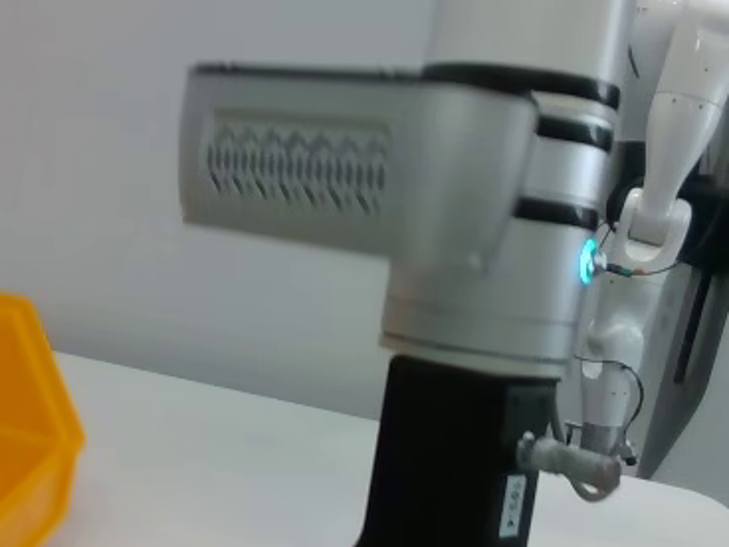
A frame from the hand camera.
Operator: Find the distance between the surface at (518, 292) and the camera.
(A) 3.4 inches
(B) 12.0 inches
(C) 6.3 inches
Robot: B
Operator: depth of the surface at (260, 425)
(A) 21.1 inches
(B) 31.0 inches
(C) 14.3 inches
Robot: B
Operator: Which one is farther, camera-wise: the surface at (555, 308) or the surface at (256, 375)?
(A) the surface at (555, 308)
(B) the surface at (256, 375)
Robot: B
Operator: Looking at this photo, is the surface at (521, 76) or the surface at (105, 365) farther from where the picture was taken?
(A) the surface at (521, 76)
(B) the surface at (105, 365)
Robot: B
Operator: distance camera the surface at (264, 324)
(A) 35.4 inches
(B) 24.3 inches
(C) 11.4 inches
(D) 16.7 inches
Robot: A
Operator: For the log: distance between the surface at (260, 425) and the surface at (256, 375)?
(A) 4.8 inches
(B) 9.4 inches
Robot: A
